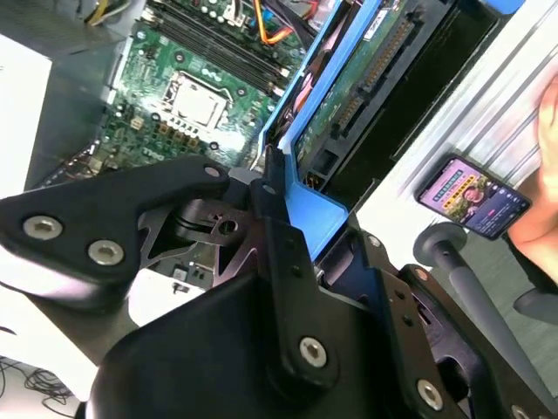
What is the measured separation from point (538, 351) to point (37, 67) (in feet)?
8.751

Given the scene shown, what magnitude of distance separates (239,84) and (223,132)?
6.0cm

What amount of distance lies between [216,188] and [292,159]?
0.164 ft

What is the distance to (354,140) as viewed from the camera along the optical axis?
0.128m

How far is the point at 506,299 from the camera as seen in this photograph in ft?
5.943

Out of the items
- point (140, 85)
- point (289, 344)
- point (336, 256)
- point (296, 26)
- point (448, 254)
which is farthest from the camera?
point (448, 254)

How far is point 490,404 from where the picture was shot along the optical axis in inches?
3.11

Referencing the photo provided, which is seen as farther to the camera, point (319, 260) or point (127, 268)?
point (319, 260)

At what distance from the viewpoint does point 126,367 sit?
5.4cm

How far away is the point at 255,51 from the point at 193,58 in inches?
2.71

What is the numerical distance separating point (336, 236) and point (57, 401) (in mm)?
2426

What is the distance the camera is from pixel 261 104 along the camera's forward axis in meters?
0.401

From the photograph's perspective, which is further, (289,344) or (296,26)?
(296,26)

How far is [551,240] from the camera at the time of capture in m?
0.550

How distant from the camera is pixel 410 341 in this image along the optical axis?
0.260 ft

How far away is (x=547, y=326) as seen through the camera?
1924 mm

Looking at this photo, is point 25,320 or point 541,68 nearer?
point 25,320

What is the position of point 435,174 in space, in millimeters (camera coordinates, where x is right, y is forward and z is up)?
(208, 454, 44)

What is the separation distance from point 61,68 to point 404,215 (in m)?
0.443

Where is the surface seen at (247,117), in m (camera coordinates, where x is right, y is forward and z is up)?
(-0.036, 0.408, 0.106)

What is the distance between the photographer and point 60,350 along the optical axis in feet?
0.207

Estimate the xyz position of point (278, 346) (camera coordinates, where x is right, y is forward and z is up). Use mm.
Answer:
(0, 63, -25)

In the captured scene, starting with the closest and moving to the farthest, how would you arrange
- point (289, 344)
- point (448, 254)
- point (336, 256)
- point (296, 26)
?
point (289, 344) < point (336, 256) < point (296, 26) < point (448, 254)
